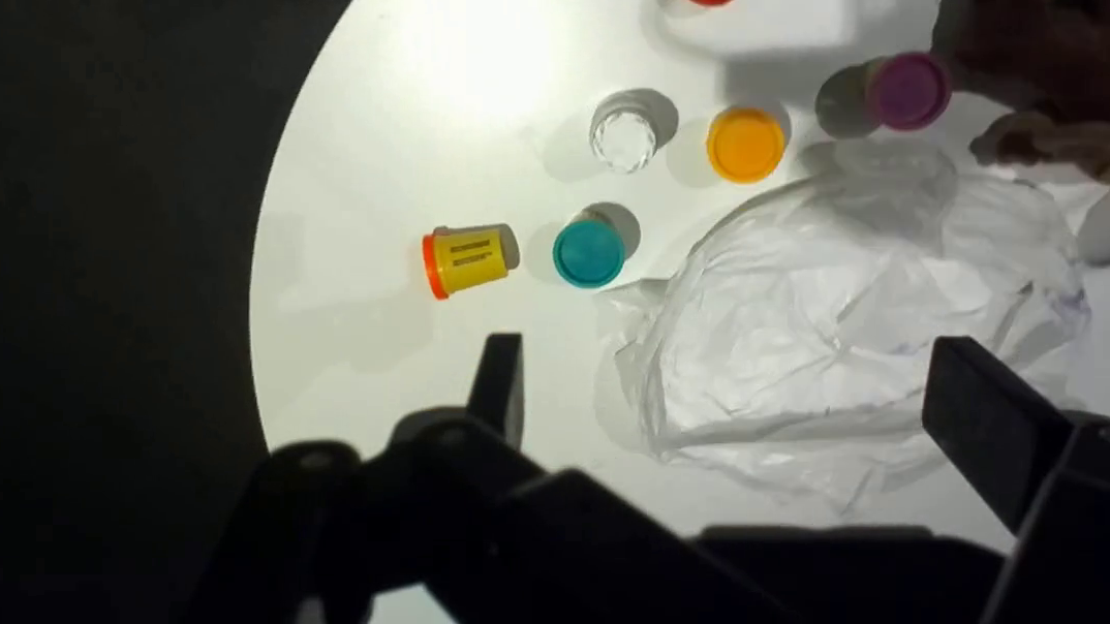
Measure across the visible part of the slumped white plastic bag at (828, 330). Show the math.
Physical span ~ 35.0 cm
Edges: (641, 432), (1057, 206)
Span in pixels = sqrt((1057 - 641)**2 + (432 - 206)**2) = 473 px
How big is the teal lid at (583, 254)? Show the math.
Physical span ~ 5.0 cm
Edges: (553, 254), (624, 254)
Span in pixels = 624 - 553 = 71 px
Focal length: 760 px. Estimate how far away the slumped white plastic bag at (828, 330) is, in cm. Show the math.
Distance from the camera = focal length * physical span / span in pixels = 760 * 35.0 / 473 = 56.2 cm
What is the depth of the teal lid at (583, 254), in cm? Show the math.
Distance from the camera = focal length * physical span / span in pixels = 760 * 5.0 / 71 = 53.5 cm
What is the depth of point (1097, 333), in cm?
59.0
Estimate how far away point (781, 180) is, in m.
0.57
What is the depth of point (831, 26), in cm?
52.7
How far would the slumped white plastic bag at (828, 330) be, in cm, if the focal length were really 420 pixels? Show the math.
Distance from the camera = focal length * physical span / span in pixels = 420 * 35.0 / 473 = 31.1 cm
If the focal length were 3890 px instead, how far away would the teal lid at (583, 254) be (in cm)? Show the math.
Distance from the camera = focal length * physical span / span in pixels = 3890 * 5.0 / 71 = 273.9 cm
